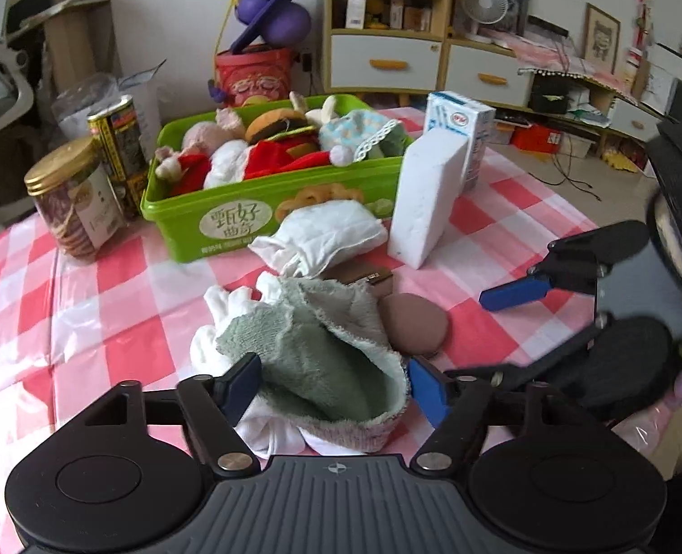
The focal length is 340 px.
the green fuzzy sock at (324,350) distance from viewpoint ... 15.6 cm
proximity winner the white foam block at (428,192) vs the tin at (119,147) ... the white foam block
distance between the green fuzzy sock at (324,350) and the white cloth pouch at (324,237) ... 10.4 cm
